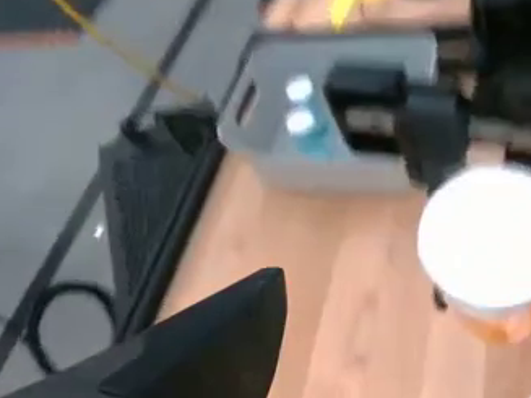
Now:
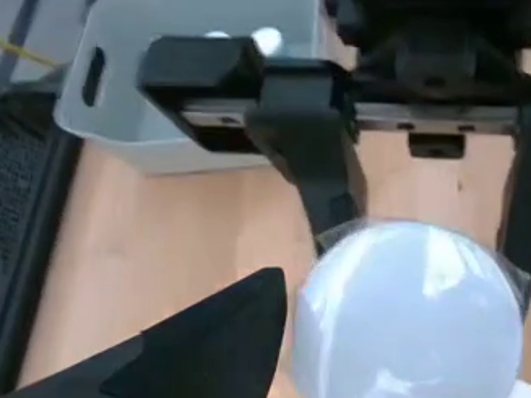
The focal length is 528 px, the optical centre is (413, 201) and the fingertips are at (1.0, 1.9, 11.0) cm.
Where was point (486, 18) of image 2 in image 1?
out of view
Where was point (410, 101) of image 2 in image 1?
[510, 117]
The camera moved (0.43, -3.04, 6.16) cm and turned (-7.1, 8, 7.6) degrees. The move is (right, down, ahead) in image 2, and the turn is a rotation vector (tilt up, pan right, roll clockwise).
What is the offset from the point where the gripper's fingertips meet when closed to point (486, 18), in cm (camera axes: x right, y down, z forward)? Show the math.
In image 1: out of view, so can't triangulate
Depth by eye ≈ 15.1 cm
Right of the camera = (x - centre x) * depth / focal length = (486 - 413) * 15.1 / 528 = 2.1 cm
Down from the camera = (y - centre y) * depth / focal length = (18 - 201) * 15.1 / 528 = -5.2 cm
From the fingertips = (right, down, depth) - fingertips = (2.1, -5.2, 15.1) - (1.0, 1.9, 11.0) = (1.1, -7.1, 4.1) cm
Between the fingers? no
